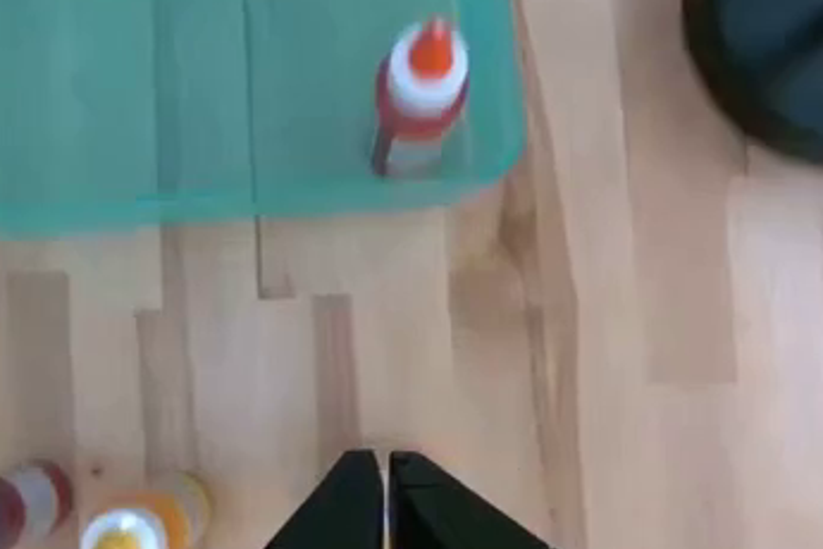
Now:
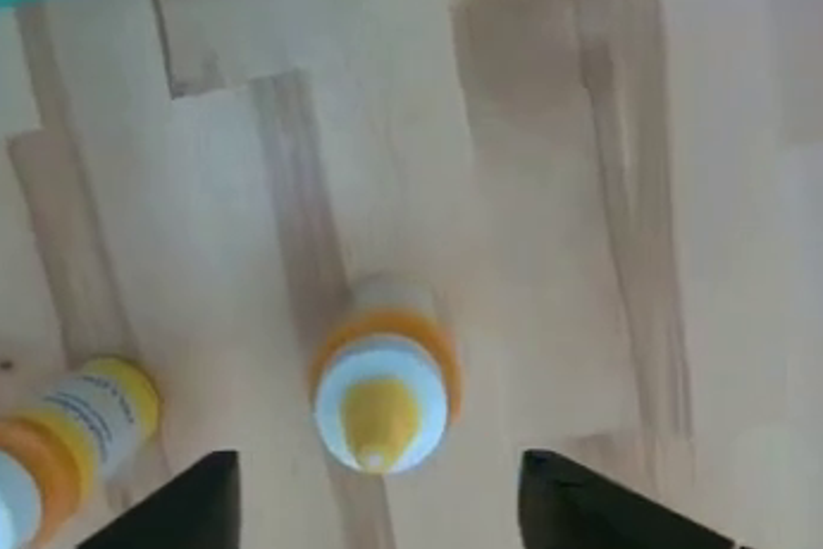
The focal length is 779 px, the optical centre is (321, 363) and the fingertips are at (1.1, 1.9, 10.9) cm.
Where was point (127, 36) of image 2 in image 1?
[234, 255]
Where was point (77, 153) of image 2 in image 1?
[185, 328]
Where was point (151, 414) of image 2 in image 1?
[206, 518]
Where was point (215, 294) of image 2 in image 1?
[265, 440]
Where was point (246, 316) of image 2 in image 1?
[285, 458]
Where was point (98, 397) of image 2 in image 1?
[188, 495]
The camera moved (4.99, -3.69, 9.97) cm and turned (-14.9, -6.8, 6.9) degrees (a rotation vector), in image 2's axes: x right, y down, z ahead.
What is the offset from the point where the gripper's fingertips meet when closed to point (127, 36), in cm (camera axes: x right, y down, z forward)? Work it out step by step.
Match in image 1: (234, 255)
Lens distortion: small
With the camera's turn undone = (234, 255) rotated by (14.9, 6.8, -6.9) degrees = (298, 44)
Disparity in x = 298 - 127 = 171 px
Pixels from centre = 298 - 321 = -23 px
Depth = (focal length * move right - pixels from centre * move ahead) / disparity = (779 * 4.99 - (-23) * 9.97) / 171 = (3887.21 - (-229.31)) / 171 = 4116.52 / 171 = 24.1 cm
Right of the camera = (x - centre x) * depth / focal length = (127 - 321) * 24.1 / 779 = -6.0 cm
Down from the camera = (y - centre y) * depth / focal length = (36 - 363) * 24.1 / 779 = -10.1 cm
From the fingertips = (right, down, depth) - fingertips = (-6.0, -10.1, 24.1) - (1.1, 1.9, 10.9) = (-7.1, -12.0, 13.2) cm
Between the fingers? no
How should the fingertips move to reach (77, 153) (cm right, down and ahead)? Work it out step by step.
Match in image 1: (185, 328)
Lens distortion: small
With the camera's turn undone = (185, 328) rotated by (14.9, 6.8, -6.9) degrees = (259, 132)
Disparity in x = 259 - 77 = 182 px
Pixels from centre = 259 - 321 = -62 px
Depth = (focal length * move right - pixels from centre * move ahead) / disparity = (779 * 4.99 - (-62) * 9.97) / 182 = (3887.21 - (-618.14)) / 182 = 4505.35 / 182 = 24.8 cm
Right of the camera = (x - centre x) * depth / focal length = (77 - 321) * 24.8 / 779 = -7.8 cm
Down from the camera = (y - centre y) * depth / focal length = (153 - 363) * 24.8 / 779 = -6.7 cm
From the fingertips = (right, down, depth) - fingertips = (-7.8, -6.7, 24.8) - (1.1, 1.9, 10.9) = (-8.9, -8.6, 13.9) cm
Between the fingers? no
